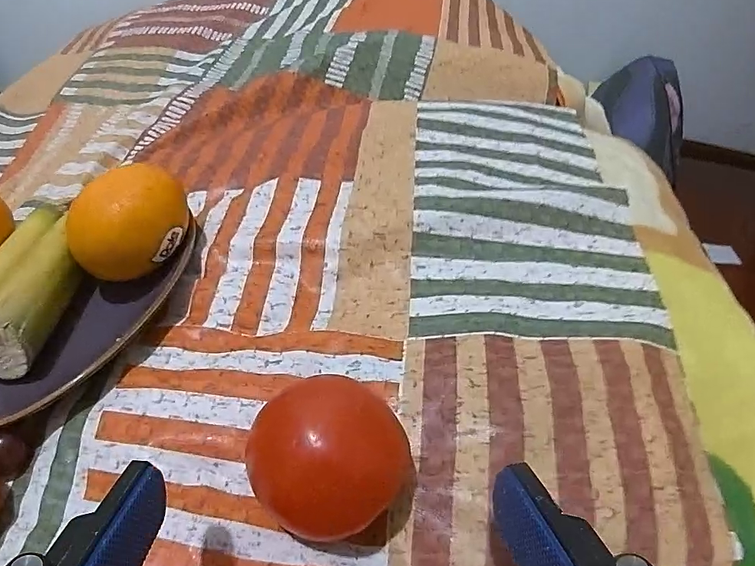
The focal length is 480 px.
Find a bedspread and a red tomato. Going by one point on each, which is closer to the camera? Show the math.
Bedspread: pixel (419, 215), depth ≈ 22.0 cm
Red tomato: pixel (330, 461), depth ≈ 12.1 cm
Comparison: 12.1 < 22.0
Closer: red tomato
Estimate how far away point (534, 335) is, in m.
0.18
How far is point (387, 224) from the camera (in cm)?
22.0
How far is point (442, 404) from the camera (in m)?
0.16
